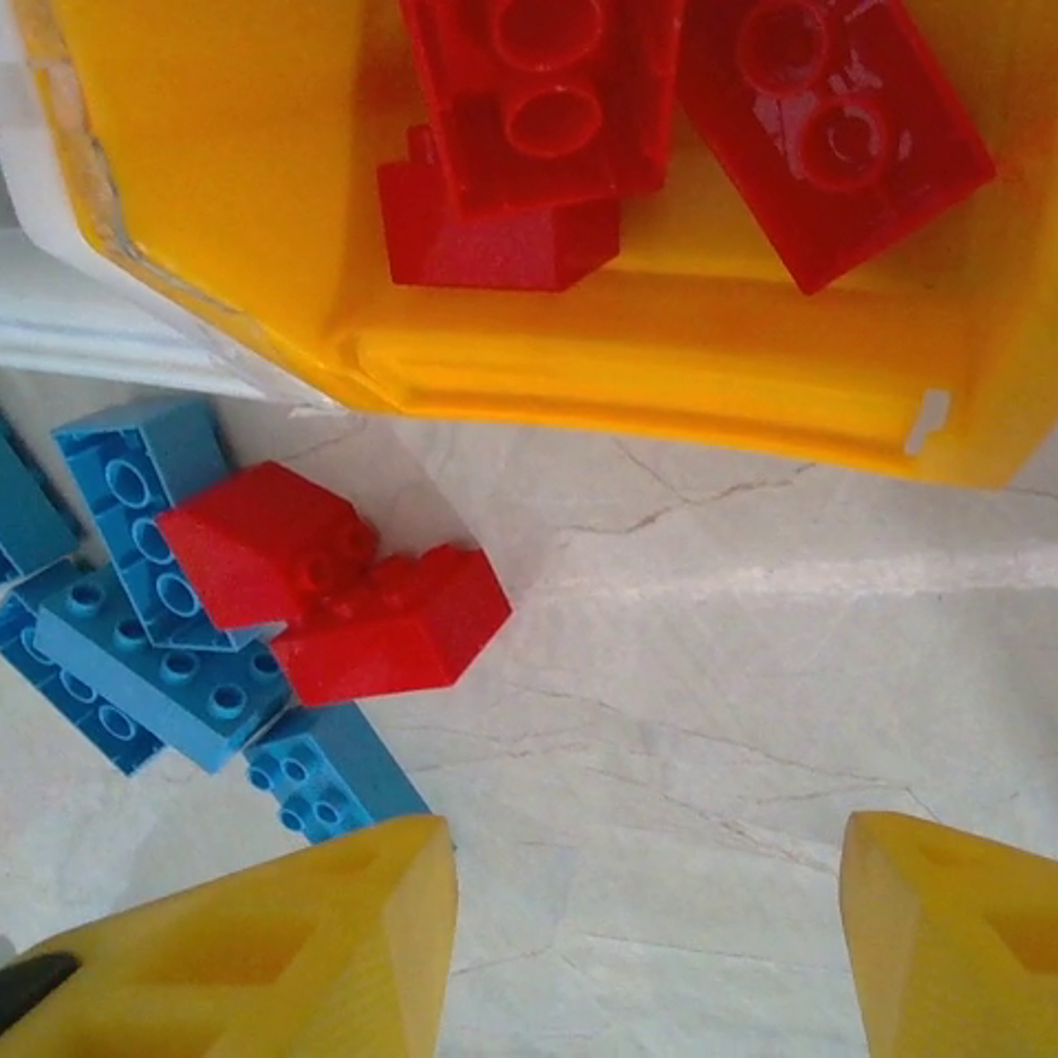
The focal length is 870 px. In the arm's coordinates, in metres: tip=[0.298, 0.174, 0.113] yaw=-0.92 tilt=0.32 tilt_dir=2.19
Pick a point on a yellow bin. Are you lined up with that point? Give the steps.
Yellow bin: at (664, 375)
Spot straight below the gripper: (795, 496)
Error right in the image ≈ -0.016 m
Error up in the image ≈ 0.036 m
Image right, in the arm's axes = (cos(yaw), sin(yaw)) = (cos(-0.92), sin(-0.92)) = (0.606, -0.796)
Image up, in the arm's axes = (-sin(yaw), cos(yaw)) = (0.796, 0.606)
Move = error right × image right + error up × image up = -0.016 × (0.606, -0.796) + 0.036 × (0.796, 0.606) = (0.019, 0.035) m
Goal = tip + move = (0.298, 0.174) + (0.019, 0.035) = (0.317, 0.209) m
Distance to move = √(0.019² + 0.035²) = 0.040 m
Lined up (within 0.02 m)? 0.040 ≥ 0.02, so no
